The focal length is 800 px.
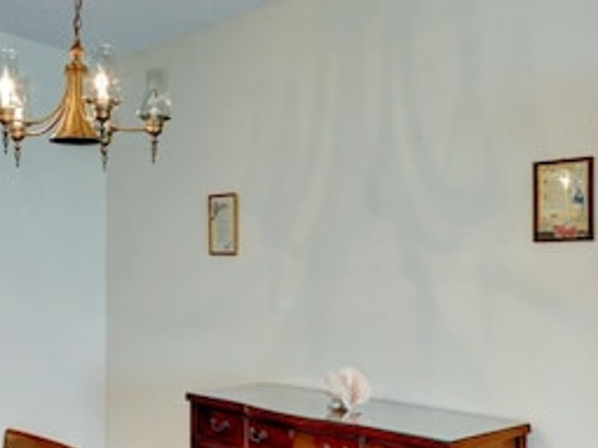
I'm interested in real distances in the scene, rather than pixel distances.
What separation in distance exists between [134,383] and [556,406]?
2520 millimetres

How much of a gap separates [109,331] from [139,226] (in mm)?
698

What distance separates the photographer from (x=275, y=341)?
388 cm

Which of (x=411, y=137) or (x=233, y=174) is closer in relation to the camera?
(x=411, y=137)

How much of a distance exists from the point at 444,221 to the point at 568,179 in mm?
502

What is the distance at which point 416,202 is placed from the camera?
3.37 meters

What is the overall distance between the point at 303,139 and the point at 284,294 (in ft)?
2.40

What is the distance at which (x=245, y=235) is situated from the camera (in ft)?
13.3

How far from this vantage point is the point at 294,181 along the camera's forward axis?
3847 mm

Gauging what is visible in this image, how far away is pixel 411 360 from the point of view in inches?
131

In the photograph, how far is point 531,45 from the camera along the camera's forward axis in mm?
3105

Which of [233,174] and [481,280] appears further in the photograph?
[233,174]

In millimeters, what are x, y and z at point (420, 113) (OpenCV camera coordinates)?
(476, -436, 3383)

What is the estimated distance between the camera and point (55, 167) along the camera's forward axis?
4615 mm

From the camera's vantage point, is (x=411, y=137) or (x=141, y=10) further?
(x=141, y=10)

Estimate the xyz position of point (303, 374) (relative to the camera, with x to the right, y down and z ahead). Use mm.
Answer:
(15, 702, 3735)

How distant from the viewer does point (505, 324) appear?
3.08m

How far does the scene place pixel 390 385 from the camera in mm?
3395

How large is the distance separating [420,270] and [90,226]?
2.29 m

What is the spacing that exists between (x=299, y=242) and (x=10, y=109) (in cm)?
181

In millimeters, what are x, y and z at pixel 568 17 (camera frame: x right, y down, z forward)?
(920, -709, 3024)
